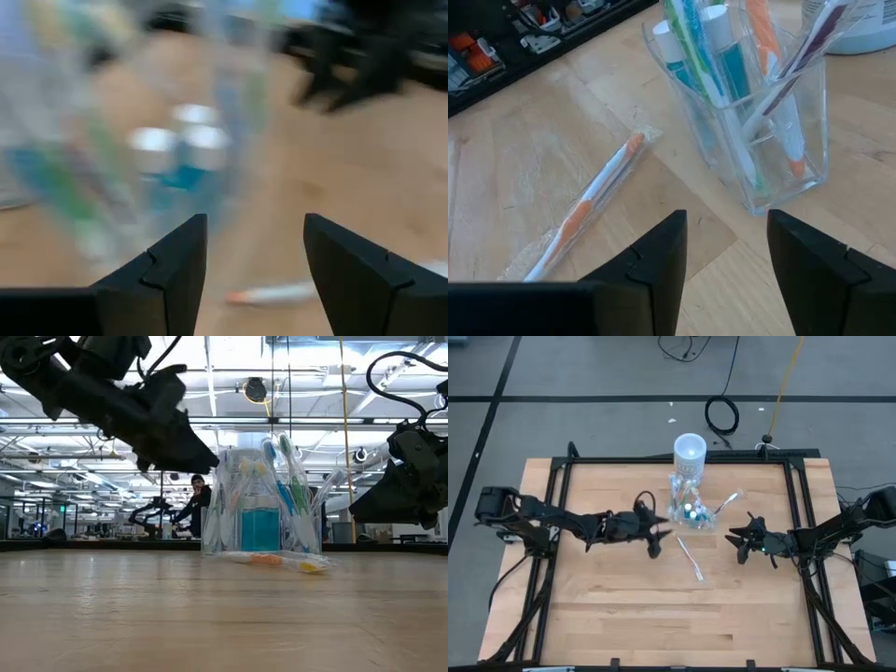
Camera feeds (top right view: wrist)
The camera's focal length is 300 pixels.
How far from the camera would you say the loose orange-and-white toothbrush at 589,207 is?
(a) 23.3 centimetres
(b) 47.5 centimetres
a
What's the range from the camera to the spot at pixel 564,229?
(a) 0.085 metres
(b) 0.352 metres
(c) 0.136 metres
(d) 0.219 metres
d
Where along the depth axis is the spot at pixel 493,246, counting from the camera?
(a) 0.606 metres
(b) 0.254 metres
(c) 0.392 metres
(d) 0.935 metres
b
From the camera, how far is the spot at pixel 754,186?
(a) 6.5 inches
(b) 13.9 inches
a
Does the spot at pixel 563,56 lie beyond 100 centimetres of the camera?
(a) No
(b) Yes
a
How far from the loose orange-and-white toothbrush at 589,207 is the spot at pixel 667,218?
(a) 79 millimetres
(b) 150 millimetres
b
